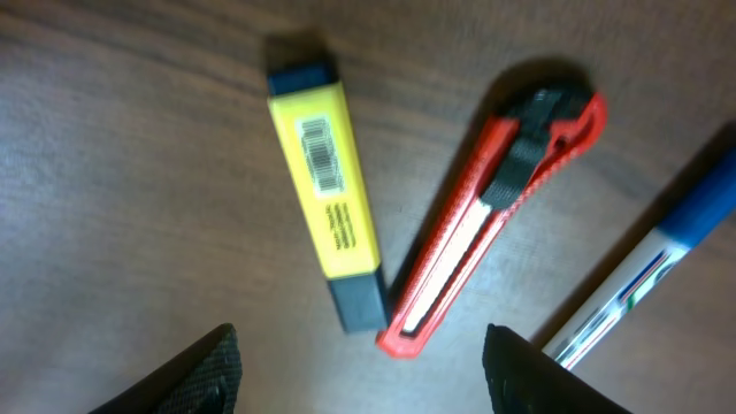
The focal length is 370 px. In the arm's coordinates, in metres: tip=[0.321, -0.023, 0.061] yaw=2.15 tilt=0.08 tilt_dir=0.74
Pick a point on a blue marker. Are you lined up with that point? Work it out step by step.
Blue marker: at (706, 206)
Spot straight below the gripper: (363, 225)
Error right in the picture ≈ 0.131 m
Error up in the picture ≈ 0.009 m
Picture right, in the arm's axes = (cos(yaw), sin(yaw)) = (cos(2.15), sin(2.15)) = (-0.547, 0.837)
Picture up, in the arm's axes = (-sin(yaw), cos(yaw)) = (-0.837, -0.547)
Move = error right · picture right + error up · picture up = 0.131 · (-0.547, 0.837) + 0.009 · (-0.837, -0.547) = (-0.079, 0.105) m
New position = tip + move = (0.321, -0.023) + (-0.079, 0.105) = (0.242, 0.082) m
Distance to move = √((-0.079)² + 0.105²) = 0.131 m
Lined up (within 0.02 m)? 0.131 ≥ 0.02, so no
